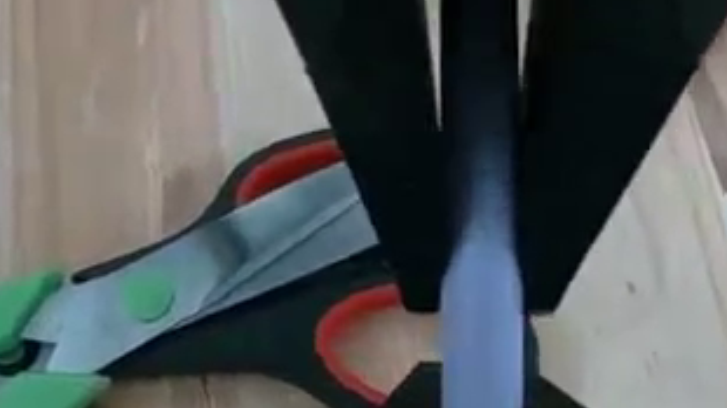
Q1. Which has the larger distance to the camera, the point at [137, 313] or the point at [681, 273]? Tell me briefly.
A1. The point at [681, 273].

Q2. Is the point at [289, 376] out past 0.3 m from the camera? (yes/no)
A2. no

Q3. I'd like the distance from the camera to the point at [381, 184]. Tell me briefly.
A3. Roughly 0.078 m.

